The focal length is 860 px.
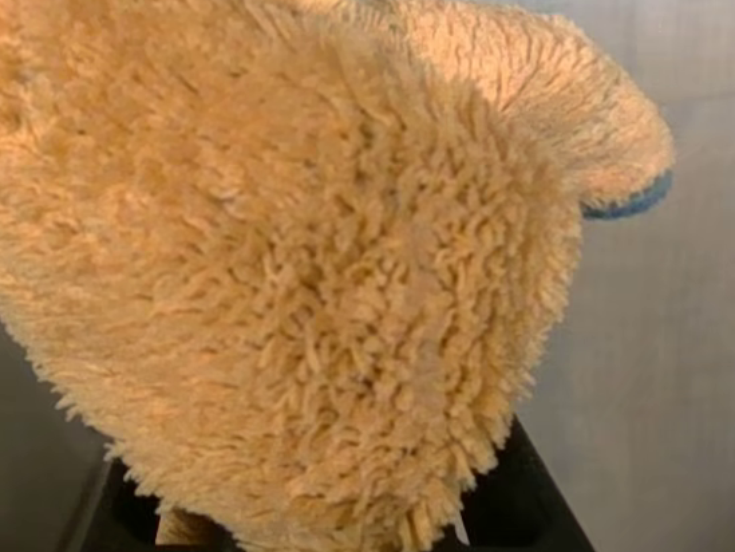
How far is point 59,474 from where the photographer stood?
50.3 centimetres

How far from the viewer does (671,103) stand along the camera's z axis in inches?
18.86

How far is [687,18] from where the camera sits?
0.464 m

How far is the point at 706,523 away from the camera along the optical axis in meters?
0.592

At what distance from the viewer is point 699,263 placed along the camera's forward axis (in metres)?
0.517

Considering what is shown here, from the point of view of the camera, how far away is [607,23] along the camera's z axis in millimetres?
456

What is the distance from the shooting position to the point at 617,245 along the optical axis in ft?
1.650

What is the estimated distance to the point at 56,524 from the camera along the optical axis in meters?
0.514

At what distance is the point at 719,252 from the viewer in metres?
0.518
